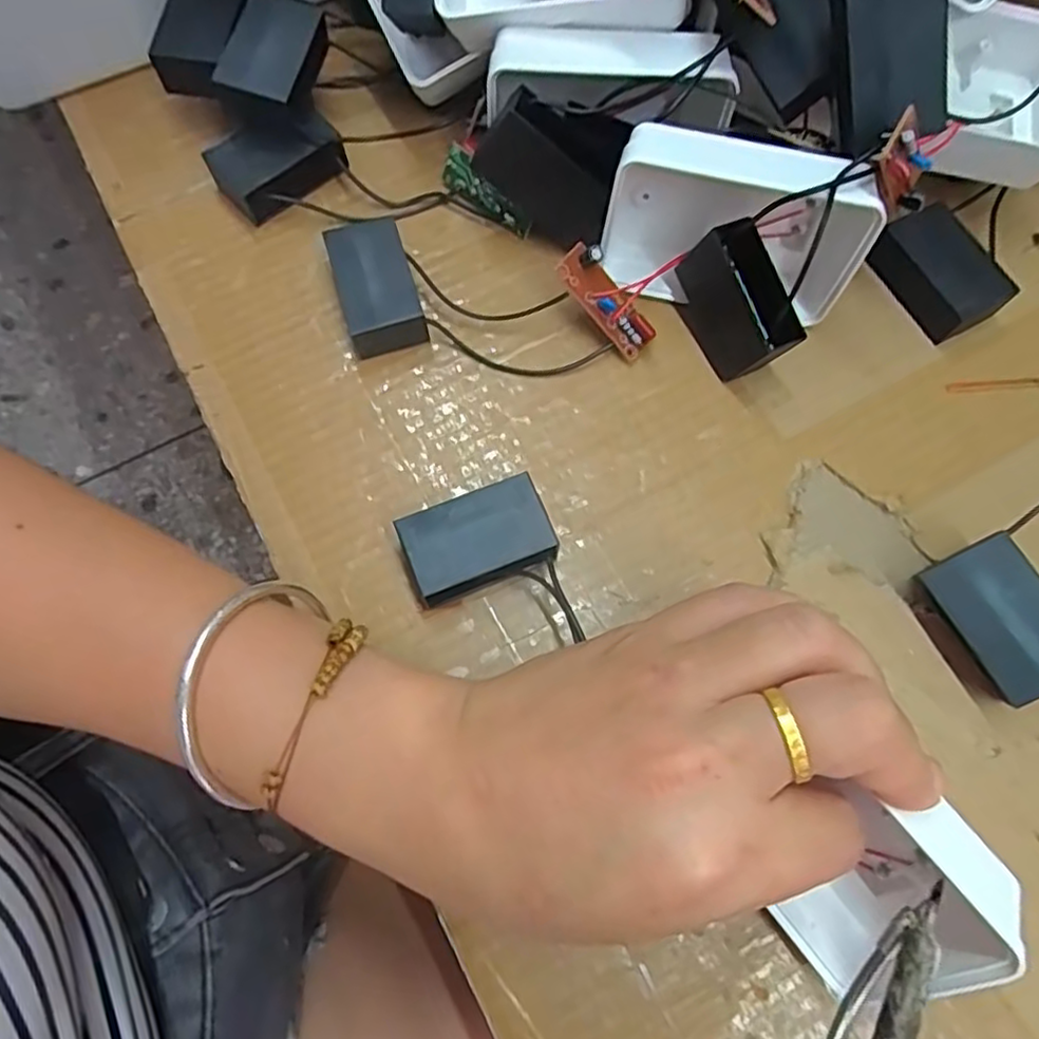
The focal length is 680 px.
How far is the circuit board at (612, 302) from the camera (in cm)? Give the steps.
Edge pixels: (566, 253), (644, 346)
Physical size ≈ 4.5 cm
Size in the image = √((644 − 566)² + (346 − 253)²) = 121 px
Distance from the camera = focal length × physical size / size in the image = 680 × 4.5 / 121 = 25.3 cm
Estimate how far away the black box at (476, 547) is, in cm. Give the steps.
Edge pixels: (406, 566), (546, 512)
Physical size ≈ 5.0 cm
Size in the image = √((546 − 406)² + (566 − 512)²) = 150 px
Distance from the camera = focal length × physical size / size in the image = 680 × 5.0 / 150 = 22.7 cm
